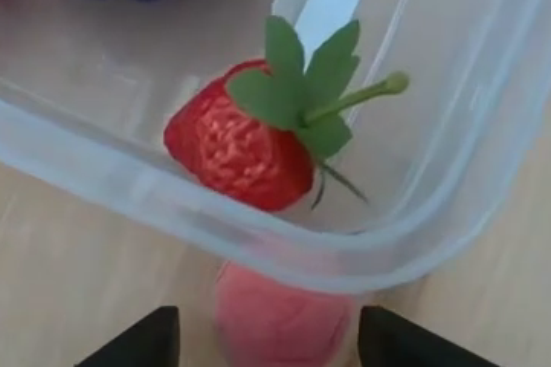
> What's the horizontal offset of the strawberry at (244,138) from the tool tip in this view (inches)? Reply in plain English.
Measured sideways from the fingers, the position of the strawberry at (244,138) is 0.3 inches left.
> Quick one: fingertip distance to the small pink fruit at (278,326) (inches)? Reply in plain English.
The distance from the fingertips to the small pink fruit at (278,326) is 0.7 inches.
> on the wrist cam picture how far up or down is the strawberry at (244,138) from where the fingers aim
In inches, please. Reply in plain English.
In the end effector frame, the vertical misalignment between the approach axis and the strawberry at (244,138) is 1.7 inches up.
